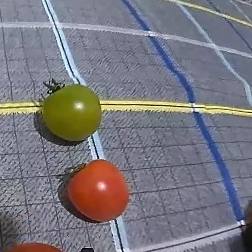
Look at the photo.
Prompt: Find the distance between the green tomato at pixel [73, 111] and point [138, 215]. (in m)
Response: about 0.07 m

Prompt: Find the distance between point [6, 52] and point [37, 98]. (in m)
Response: about 0.06 m

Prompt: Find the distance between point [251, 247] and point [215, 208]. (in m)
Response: about 0.04 m

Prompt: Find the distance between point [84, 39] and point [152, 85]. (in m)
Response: about 0.08 m

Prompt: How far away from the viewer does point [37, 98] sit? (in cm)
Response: about 20 cm

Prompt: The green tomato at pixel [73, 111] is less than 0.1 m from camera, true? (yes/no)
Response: no

